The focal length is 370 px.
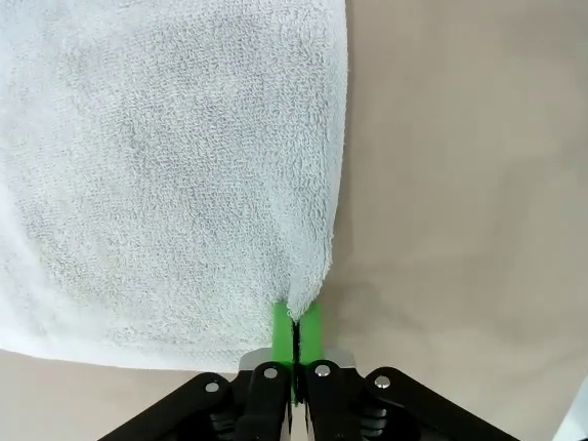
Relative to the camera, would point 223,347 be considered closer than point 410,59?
No

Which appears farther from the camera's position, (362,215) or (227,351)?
(227,351)

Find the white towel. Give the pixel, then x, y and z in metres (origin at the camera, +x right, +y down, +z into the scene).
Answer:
[155, 178], at (-0.056, -0.017, 0.143)

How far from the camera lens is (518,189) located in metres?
0.135

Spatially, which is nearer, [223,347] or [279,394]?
[279,394]

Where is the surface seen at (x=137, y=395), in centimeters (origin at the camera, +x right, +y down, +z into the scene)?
(-9.1, 10.1, 18.7)

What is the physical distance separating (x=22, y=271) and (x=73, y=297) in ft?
0.121

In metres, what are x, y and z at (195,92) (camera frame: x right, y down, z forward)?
(-0.037, -0.048, 0.131)

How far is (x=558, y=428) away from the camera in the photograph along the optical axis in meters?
0.185

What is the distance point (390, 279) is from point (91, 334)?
156 mm

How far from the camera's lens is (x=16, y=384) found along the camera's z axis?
7.90 inches

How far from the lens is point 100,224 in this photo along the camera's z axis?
0.151m

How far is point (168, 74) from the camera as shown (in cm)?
12.9

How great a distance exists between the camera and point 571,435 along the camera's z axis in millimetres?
351

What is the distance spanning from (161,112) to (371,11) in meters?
0.087

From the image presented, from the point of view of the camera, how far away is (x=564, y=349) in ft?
0.529

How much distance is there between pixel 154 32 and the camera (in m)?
0.123

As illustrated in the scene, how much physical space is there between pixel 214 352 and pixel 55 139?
0.125 m
